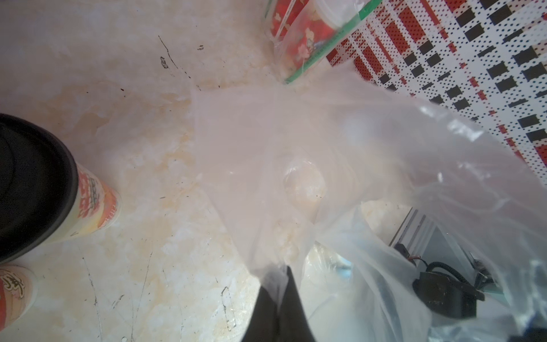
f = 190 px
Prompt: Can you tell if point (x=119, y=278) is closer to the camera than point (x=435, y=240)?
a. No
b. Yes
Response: b.

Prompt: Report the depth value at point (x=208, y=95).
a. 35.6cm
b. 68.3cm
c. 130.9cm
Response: a.

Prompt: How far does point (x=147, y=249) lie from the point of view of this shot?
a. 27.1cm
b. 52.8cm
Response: a.

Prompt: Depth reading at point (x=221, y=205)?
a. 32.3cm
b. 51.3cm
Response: a.

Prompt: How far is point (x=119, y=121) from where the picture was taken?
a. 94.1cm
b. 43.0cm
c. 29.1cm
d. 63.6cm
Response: c.

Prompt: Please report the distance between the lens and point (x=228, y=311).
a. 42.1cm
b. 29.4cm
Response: b.

